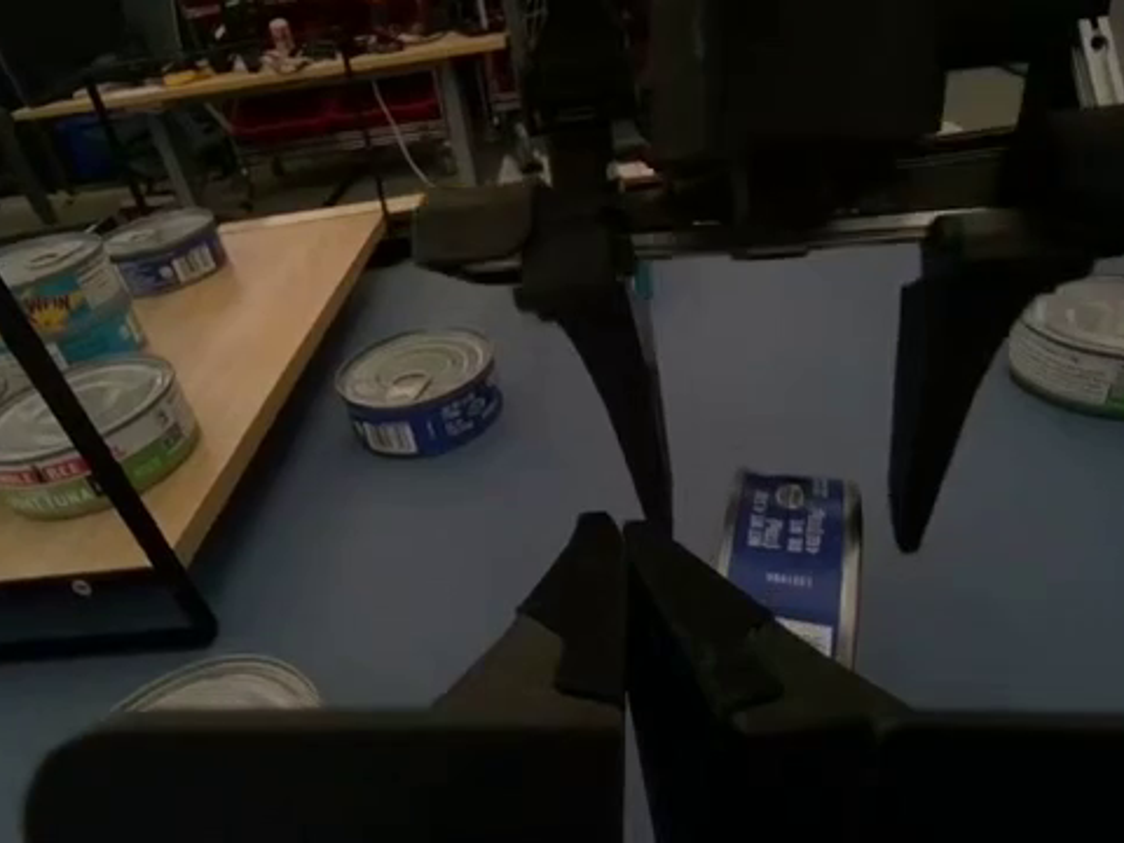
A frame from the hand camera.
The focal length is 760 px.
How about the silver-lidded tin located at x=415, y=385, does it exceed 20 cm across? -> no
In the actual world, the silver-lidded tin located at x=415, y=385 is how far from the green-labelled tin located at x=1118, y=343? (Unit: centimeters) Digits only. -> 32.6
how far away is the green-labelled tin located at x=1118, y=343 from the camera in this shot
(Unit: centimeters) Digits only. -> 33.0
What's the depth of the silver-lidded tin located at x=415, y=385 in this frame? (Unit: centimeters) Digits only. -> 39.3
